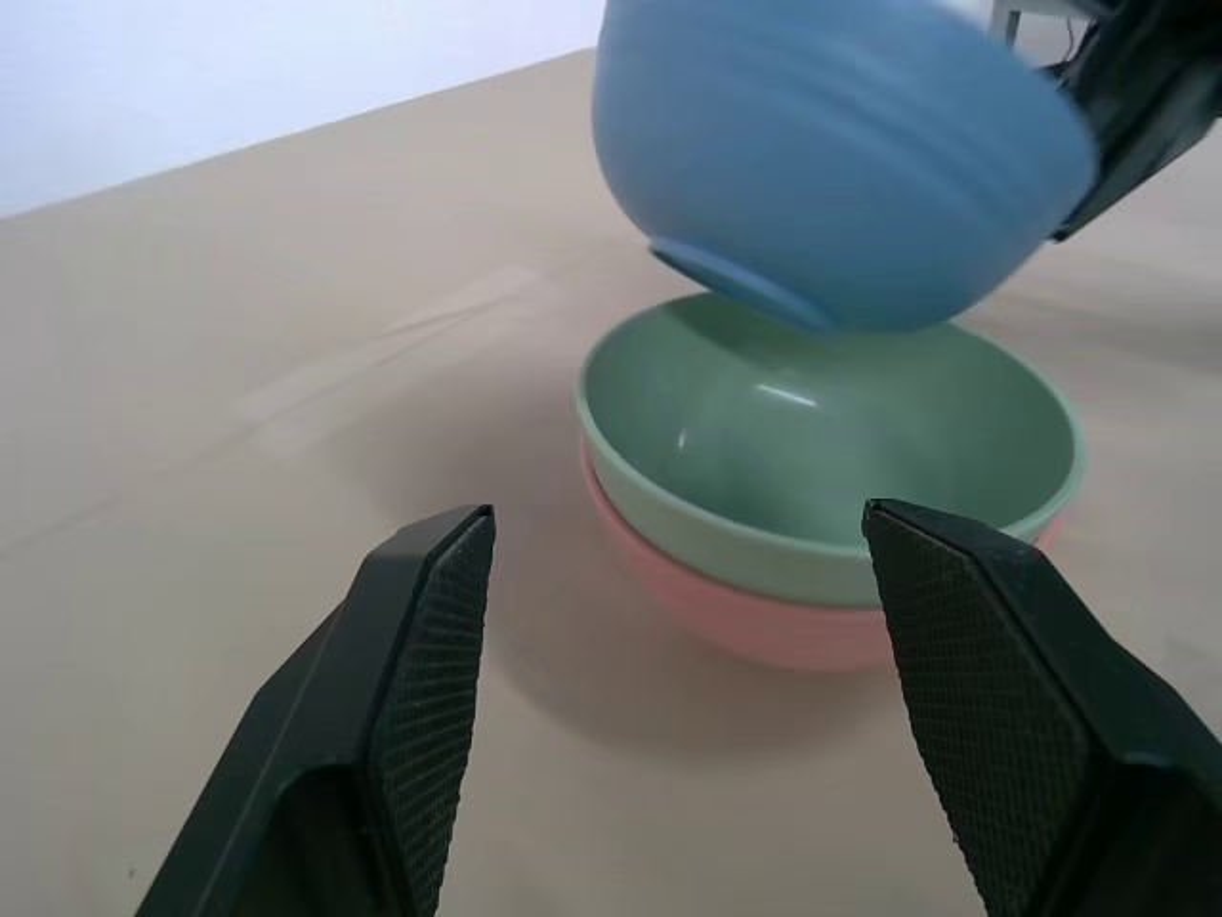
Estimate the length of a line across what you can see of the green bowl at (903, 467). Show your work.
Real size: about 12.1 cm
Edges: (583, 427), (1078, 489)
Size in pixels = sqrt((1078 - 583)^2 + (489 - 427)^2) = 499 px
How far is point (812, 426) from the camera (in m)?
0.270
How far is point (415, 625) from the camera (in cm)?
6.8
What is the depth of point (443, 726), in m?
0.075
